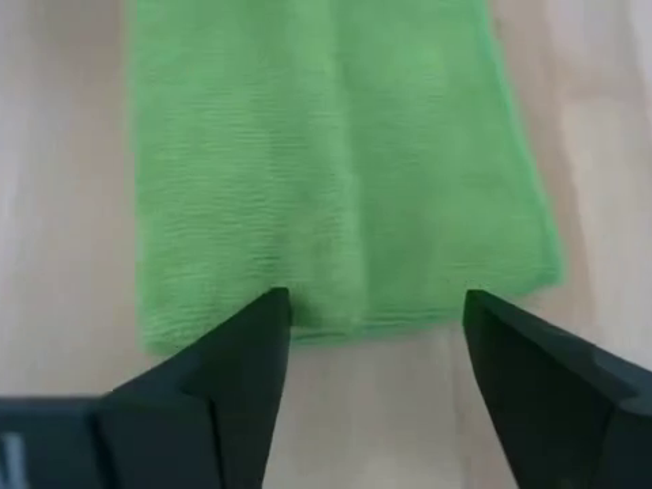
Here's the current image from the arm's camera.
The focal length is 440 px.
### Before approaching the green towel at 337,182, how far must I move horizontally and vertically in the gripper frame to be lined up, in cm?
0.8 cm left, 2.8 cm up

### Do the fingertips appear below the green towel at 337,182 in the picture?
yes

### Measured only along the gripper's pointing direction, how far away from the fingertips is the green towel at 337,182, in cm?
3.0 cm

